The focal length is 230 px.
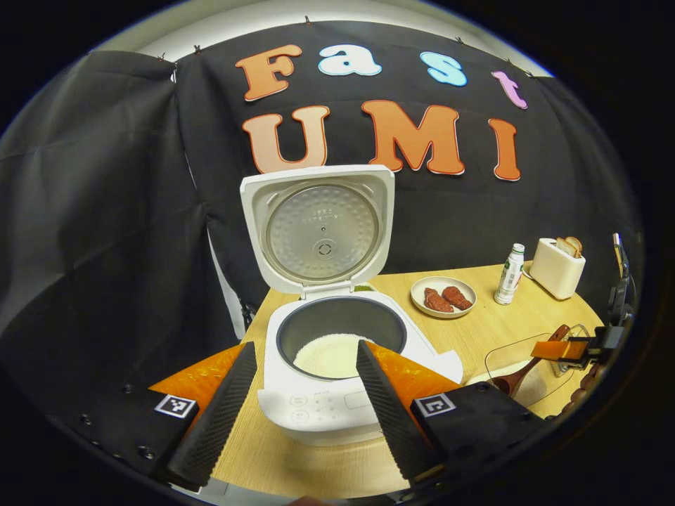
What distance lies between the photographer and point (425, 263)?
32.20 inches

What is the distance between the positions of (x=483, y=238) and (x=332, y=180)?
29.75 inches

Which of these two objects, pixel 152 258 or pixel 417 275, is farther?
pixel 417 275

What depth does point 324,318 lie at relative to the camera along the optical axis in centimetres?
43.3

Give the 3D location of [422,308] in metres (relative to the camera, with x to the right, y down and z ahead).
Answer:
(0.234, 0.168, 0.566)

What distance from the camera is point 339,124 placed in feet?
2.19

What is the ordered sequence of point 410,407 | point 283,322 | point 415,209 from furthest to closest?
point 415,209, point 283,322, point 410,407

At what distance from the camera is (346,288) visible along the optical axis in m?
0.45

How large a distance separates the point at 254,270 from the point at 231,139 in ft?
2.35

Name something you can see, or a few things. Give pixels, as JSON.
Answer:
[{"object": "rice cooker", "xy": [338, 393]}]

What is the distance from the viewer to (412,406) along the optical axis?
0.07 m

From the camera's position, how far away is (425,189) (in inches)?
27.85

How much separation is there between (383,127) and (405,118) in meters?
0.09

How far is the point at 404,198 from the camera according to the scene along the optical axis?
0.72 m

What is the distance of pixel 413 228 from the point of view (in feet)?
2.51

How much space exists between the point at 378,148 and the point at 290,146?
327 mm

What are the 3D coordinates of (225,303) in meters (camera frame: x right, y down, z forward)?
(-0.581, 0.302, 1.043)

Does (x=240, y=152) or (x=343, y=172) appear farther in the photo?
(x=240, y=152)
